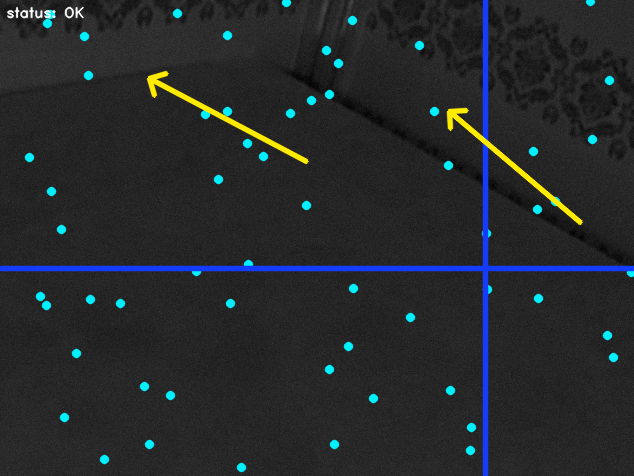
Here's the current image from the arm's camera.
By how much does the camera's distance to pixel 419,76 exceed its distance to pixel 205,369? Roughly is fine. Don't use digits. Thirty-six centimetres
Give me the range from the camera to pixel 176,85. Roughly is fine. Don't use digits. Sixty-nine centimetres
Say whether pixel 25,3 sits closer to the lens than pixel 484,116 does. Yes
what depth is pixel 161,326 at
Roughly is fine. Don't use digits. Forty-five centimetres
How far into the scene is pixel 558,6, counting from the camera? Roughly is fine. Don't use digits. Seventy centimetres
